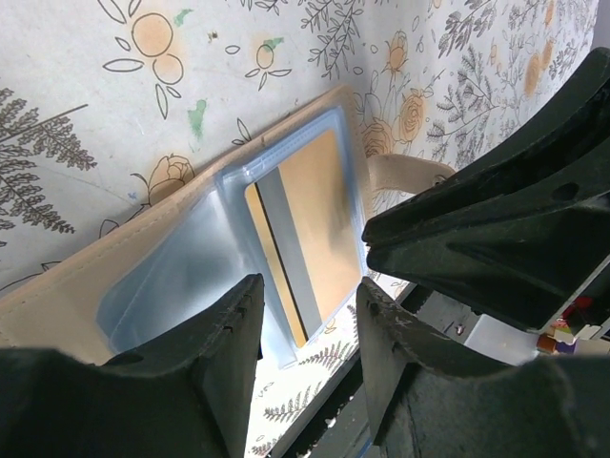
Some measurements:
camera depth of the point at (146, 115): 0.12 m.
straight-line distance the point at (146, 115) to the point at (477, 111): 0.26 m.
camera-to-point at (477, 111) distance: 0.30 m.
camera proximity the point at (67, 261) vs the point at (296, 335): The point at (67, 261).
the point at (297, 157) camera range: 0.16 m.
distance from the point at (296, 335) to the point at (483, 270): 0.08 m.
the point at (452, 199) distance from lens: 0.18 m.
